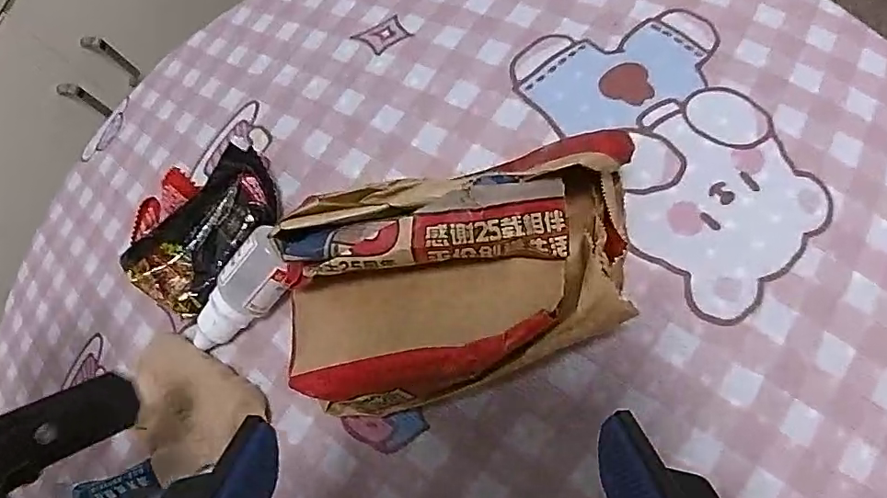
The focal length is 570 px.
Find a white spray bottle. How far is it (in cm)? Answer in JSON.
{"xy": [243, 289], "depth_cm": 20.6}
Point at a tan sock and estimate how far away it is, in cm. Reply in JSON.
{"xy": [188, 395], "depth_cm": 19.9}
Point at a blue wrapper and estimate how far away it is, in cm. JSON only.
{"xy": [114, 496], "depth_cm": 20.4}
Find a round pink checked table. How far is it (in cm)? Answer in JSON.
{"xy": [850, 372], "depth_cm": 14.4}
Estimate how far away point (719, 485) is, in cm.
14.9
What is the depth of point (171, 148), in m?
0.283
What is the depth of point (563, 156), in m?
0.165
